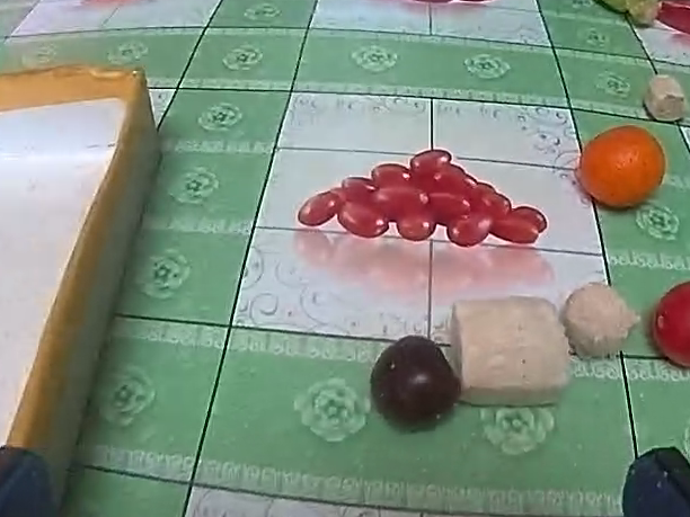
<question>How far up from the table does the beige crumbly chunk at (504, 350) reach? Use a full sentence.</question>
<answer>As it sits, the beige crumbly chunk at (504, 350) is 1.1 inches tall.</answer>
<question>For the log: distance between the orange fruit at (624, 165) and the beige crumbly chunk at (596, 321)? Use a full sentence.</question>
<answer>The estimated distance from the beige crumbly chunk at (596, 321) to the orange fruit at (624, 165) is 2.9 inches.</answer>
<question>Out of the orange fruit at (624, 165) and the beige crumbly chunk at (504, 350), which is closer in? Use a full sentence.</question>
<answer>From the camera's viewpoint, the closer of the orange fruit at (624, 165) and the beige crumbly chunk at (504, 350) is the beige crumbly chunk.</answer>
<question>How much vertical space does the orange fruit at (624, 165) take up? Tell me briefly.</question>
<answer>The orange fruit at (624, 165) stands 1.2 inches high.</answer>
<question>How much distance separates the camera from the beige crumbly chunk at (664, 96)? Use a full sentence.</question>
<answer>Looking through the camera, the beige crumbly chunk at (664, 96) is about 11.8 inches away.</answer>
